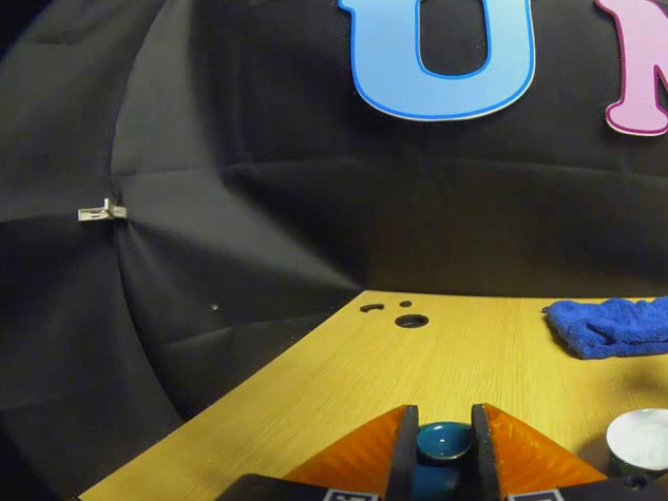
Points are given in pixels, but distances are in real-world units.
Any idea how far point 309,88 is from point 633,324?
0.644 m
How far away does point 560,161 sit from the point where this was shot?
0.387 m
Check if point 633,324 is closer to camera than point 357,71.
yes
